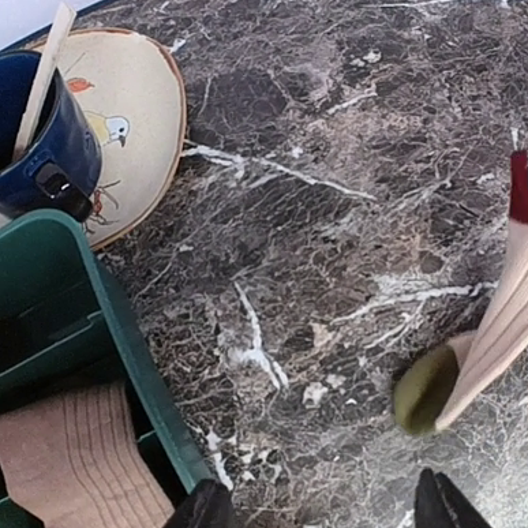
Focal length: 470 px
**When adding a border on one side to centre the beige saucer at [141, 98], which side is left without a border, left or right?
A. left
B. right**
B. right

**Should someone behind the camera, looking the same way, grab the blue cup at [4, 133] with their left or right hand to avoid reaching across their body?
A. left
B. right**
A. left

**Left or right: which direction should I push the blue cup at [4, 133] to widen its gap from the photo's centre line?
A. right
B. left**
B. left

